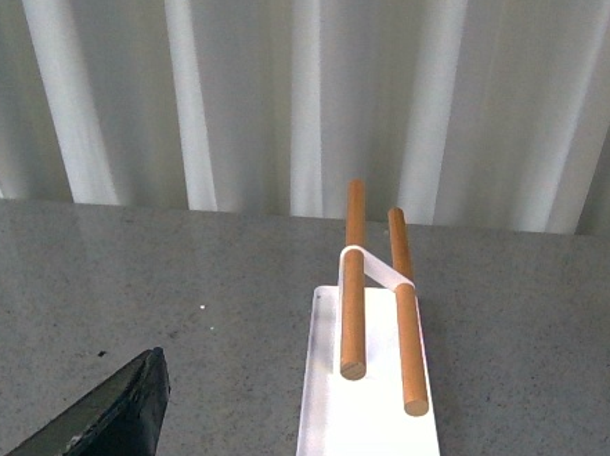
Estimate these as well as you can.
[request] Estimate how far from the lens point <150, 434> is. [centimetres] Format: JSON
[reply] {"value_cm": 9.3}
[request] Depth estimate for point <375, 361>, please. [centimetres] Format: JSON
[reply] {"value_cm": 50.4}
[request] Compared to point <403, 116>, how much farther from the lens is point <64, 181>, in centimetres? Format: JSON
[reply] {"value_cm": 11.8}
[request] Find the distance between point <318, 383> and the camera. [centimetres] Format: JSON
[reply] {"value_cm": 47.9}
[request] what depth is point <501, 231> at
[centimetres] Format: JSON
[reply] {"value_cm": 73.9}
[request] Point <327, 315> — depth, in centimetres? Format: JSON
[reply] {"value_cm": 56.3}
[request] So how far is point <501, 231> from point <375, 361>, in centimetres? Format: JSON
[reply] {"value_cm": 33.2}
